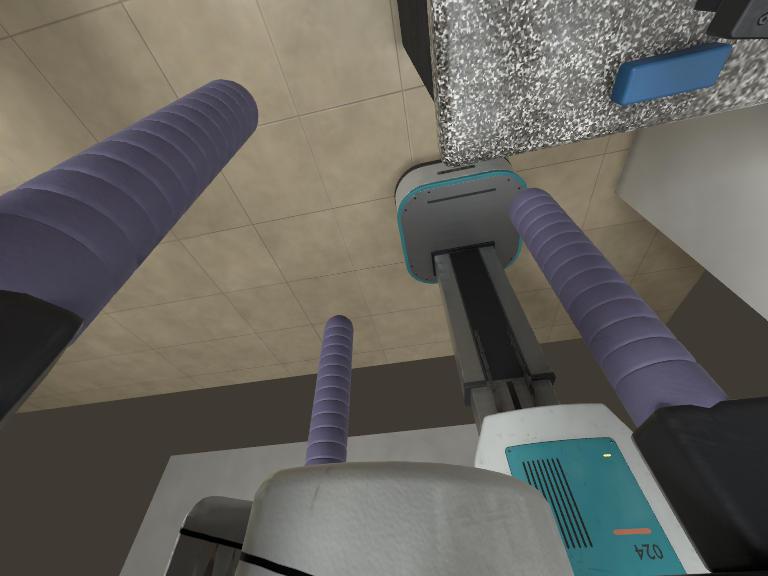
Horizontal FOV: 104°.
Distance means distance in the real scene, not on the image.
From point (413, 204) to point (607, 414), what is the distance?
2.777ft

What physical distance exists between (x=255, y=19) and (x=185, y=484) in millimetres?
4386

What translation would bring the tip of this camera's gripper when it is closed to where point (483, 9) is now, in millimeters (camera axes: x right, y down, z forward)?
(93, -219, 130)

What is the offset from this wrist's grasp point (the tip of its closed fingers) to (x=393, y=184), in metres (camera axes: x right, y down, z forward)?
(0.047, -0.433, 1.209)

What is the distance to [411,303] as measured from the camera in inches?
74.88

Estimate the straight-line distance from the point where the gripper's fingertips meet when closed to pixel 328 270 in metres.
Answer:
1.584

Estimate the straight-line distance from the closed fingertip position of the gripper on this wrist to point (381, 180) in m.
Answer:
1.275

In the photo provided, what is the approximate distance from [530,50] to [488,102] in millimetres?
53

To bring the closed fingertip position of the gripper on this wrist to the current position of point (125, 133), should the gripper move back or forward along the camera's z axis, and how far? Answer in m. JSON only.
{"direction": "back", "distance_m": 0.083}

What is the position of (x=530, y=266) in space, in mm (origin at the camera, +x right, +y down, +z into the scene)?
(829, -122, 1712)

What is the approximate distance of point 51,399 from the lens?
2.642 m

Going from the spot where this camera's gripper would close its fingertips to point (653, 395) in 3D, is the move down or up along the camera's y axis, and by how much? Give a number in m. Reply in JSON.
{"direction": "down", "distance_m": 0.049}

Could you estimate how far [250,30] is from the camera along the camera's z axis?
970 millimetres

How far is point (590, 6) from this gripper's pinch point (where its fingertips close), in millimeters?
320

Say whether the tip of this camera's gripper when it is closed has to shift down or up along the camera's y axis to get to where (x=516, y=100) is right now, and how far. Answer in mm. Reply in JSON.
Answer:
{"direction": "up", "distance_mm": 170}

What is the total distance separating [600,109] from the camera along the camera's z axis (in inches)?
12.88

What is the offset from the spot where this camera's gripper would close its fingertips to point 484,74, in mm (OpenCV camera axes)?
(105, -186, 164)

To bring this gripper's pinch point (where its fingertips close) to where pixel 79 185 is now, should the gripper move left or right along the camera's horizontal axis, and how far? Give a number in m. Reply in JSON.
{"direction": "left", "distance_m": 0.038}

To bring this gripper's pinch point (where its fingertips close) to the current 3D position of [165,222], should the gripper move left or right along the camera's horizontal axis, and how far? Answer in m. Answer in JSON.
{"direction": "left", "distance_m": 0.034}

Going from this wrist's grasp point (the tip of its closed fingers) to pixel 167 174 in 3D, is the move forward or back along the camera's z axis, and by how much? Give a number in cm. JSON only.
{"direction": "back", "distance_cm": 8.3}
